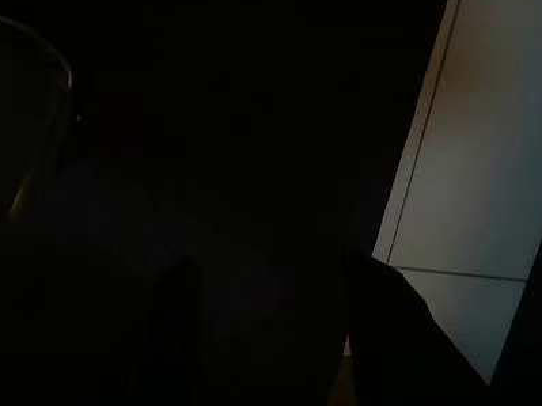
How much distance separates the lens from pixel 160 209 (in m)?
0.574

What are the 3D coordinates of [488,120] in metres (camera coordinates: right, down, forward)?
(0.261, -0.101, 0.686)

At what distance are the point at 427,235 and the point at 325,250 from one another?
0.472 ft

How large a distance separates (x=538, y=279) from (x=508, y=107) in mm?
238

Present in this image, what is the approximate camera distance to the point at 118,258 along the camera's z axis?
0.575 meters

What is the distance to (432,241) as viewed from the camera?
2.328 ft

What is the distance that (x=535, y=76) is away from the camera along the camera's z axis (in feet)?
2.264

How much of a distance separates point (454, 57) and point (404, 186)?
159mm

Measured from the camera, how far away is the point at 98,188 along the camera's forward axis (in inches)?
21.70

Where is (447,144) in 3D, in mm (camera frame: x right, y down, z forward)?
(210, -70, 677)

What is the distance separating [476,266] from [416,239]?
10.4cm

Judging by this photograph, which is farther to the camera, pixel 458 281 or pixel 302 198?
pixel 458 281

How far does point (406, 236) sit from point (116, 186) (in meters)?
0.359

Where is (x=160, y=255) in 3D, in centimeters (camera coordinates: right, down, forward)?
(-12.0, 5.7, 58.7)

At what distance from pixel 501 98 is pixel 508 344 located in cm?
34.4

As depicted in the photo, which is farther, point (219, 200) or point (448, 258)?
point (448, 258)

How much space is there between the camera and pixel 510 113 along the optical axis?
27.26 inches

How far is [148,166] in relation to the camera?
0.560m

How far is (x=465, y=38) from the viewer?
2.116ft

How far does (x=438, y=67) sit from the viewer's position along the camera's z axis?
0.642 m
